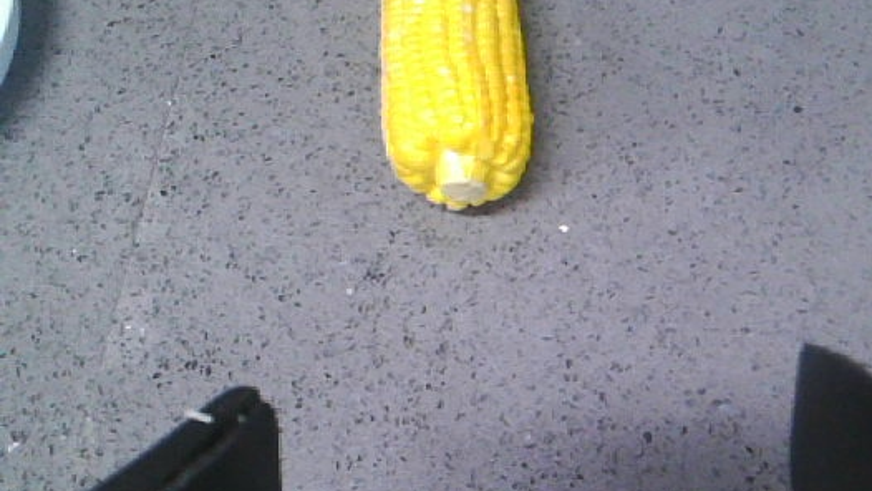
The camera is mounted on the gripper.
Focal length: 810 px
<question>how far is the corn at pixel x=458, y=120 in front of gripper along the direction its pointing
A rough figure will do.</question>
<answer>approx. 15 cm</answer>
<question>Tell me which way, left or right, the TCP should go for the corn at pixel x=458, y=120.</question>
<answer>left</answer>
